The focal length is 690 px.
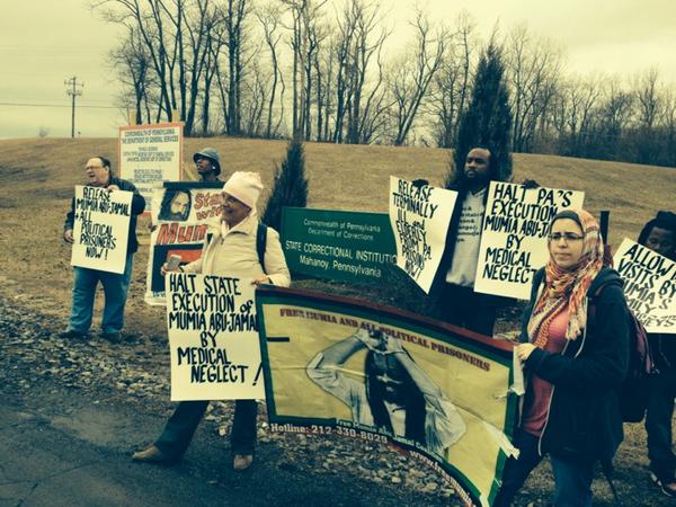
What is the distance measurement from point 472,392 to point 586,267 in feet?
2.64

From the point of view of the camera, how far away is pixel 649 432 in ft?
15.6

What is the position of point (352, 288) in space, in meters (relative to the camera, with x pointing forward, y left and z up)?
(10.90, -0.22, -0.56)

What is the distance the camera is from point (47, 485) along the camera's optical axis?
14.3 ft

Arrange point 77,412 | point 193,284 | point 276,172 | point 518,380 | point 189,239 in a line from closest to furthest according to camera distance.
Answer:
point 518,380, point 193,284, point 77,412, point 189,239, point 276,172

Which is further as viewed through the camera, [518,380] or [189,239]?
[189,239]

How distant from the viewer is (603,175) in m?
30.9

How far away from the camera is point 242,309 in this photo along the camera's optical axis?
454 centimetres

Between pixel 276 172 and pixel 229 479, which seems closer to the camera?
pixel 229 479

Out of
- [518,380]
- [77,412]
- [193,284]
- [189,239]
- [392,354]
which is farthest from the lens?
[189,239]

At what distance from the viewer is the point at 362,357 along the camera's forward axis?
3990mm

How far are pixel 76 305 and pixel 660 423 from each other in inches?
238

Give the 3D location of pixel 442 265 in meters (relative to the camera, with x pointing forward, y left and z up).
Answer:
(5.62, -0.84, -0.10)

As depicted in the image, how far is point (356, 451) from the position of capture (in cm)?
506

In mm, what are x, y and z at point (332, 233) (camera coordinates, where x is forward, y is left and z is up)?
(7758, 57, 221)

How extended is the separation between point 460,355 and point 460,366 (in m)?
0.06

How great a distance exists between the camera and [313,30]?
6306cm

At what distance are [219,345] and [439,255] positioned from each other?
1952mm

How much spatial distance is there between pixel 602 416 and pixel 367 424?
141 centimetres

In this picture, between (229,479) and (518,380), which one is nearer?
(518,380)

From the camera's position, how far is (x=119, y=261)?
7711 millimetres

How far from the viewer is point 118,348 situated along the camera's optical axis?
7609mm

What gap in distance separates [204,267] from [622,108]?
234 ft
